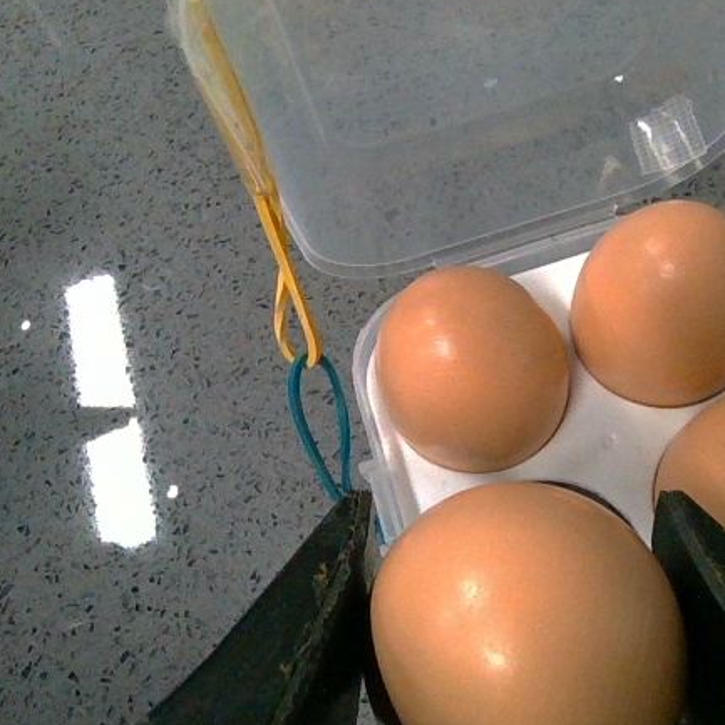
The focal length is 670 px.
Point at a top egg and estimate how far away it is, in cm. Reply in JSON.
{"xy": [471, 357], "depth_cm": 12.7}
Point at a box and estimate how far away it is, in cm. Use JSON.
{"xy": [456, 106], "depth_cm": 24.9}
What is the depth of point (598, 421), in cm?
14.5
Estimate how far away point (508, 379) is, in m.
0.129
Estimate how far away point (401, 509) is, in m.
0.138
